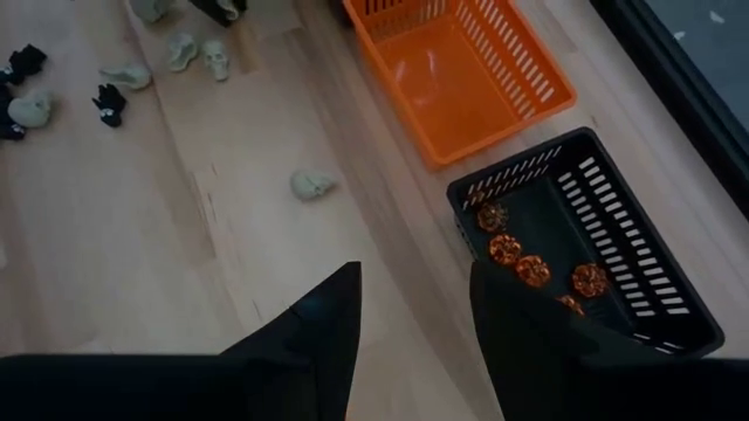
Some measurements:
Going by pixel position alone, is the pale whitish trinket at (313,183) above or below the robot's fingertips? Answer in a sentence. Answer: In the image, the pale whitish trinket at (313,183) is above the robot's fingertips.
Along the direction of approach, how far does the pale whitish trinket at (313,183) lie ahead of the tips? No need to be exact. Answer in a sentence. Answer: Only counting the approach direction, the pale whitish trinket at (313,183) is forward of the fingertip plane by 18 cm.
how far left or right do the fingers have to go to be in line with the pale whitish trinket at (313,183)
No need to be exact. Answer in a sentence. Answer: The lateral offset of the pale whitish trinket at (313,183) from the gripper fingertips is 6 cm to the left.
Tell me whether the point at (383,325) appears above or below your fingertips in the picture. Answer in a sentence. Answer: The point at (383,325) appears below the fingertips in the picture.
